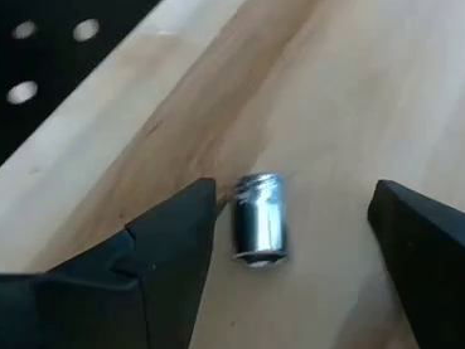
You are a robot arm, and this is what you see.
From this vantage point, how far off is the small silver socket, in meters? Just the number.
0.103
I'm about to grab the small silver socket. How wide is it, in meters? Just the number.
0.013
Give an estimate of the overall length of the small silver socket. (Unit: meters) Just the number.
0.023
